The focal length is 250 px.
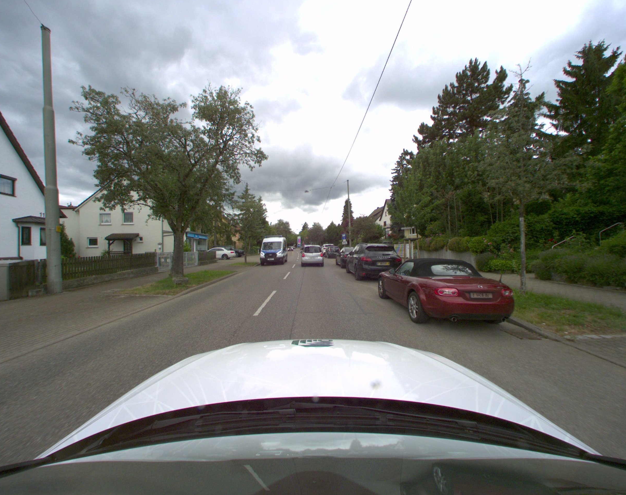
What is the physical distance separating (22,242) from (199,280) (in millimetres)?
14320

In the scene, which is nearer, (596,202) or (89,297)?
(89,297)

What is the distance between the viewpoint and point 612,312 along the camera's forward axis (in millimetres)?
4959

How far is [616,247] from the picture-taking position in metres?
7.52

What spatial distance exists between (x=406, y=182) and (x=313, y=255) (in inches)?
299

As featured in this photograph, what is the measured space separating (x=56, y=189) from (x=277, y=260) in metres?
14.5

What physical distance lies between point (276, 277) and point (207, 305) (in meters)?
5.58

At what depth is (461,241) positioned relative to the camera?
1365cm

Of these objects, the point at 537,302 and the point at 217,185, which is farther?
the point at 217,185

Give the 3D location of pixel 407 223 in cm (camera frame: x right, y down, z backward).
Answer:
(492, -123, -1313)

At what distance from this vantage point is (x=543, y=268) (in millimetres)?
9144

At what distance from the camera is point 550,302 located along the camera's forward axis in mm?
5806

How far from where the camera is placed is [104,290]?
914 centimetres

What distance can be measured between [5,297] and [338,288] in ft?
34.0

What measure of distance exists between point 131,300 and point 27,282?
12.3 ft

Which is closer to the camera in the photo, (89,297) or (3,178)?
(89,297)

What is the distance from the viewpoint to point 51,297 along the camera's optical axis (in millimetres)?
7921

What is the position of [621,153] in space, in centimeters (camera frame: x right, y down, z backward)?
(1266, -379, -1048)

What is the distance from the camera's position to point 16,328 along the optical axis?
495cm

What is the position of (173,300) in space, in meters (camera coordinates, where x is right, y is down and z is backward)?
(-4.37, 1.64, -7.85)

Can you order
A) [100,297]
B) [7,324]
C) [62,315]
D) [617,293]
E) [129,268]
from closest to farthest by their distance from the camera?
1. [7,324]
2. [62,315]
3. [617,293]
4. [100,297]
5. [129,268]

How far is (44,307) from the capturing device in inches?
261

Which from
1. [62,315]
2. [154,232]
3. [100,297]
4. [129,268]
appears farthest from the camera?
[154,232]
